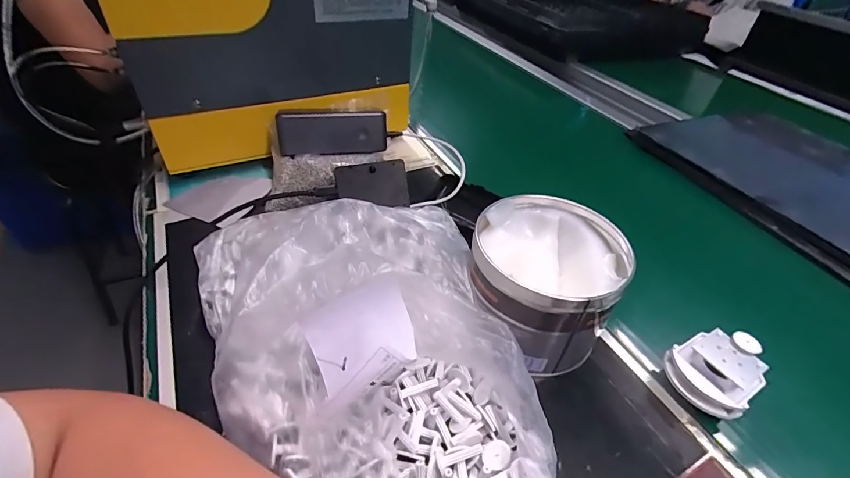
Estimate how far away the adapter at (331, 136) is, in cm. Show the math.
Opposite edges: (276, 133), (387, 133)
Actual size ~ 13.5 cm
Apparent size = 387 - 276 = 111 px
Focal length ~ 410 px
Depth = focal length * actual size / apparent size = 410 * 13.5 / 111 = 49.9 cm
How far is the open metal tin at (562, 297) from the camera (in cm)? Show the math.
Opposite edges: (549, 195), (549, 377)
Actual size ~ 16.4 cm
Apparent size = 377 - 195 = 182 px
Depth = focal length * actual size / apparent size = 410 * 16.4 / 182 = 36.9 cm
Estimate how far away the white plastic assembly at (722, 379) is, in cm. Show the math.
Opposite edges: (664, 369), (769, 369)
Actual size ~ 8.9 cm
Apparent size = 769 - 664 = 105 px
Depth = focal length * actual size / apparent size = 410 * 8.9 / 105 = 34.8 cm
